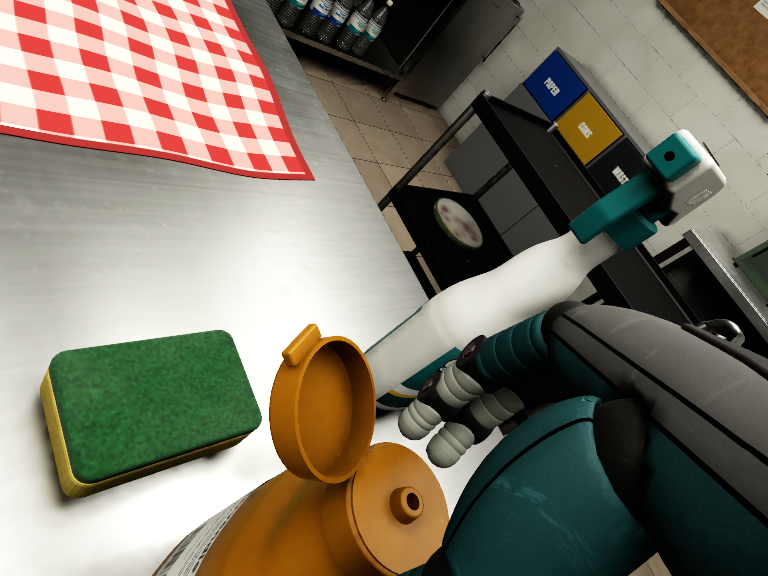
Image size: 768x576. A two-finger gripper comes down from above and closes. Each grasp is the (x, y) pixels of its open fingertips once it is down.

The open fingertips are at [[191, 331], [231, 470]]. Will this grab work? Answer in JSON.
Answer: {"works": true}

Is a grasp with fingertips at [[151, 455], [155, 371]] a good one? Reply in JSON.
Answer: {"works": false, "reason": "too_narrow"}

